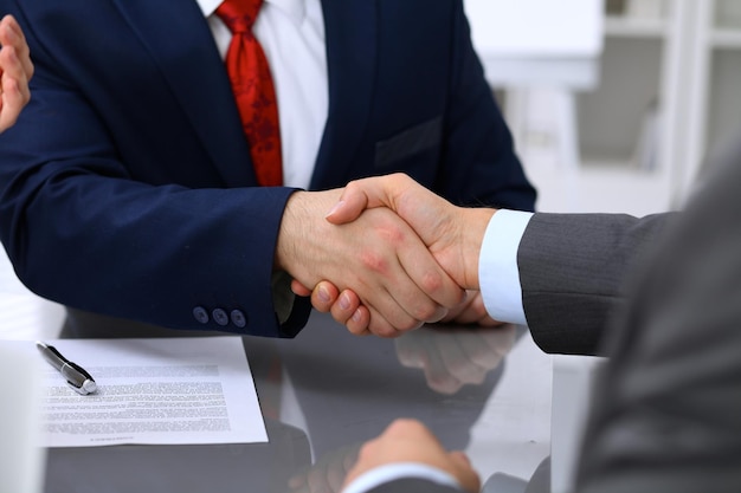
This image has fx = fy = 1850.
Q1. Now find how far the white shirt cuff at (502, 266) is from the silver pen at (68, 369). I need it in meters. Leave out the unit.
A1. 0.42

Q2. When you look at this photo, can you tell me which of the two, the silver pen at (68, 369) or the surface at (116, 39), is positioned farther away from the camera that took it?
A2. surface at (116, 39)

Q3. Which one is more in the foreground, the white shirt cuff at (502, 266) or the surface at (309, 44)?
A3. white shirt cuff at (502, 266)

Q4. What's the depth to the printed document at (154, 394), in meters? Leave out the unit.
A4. 1.64

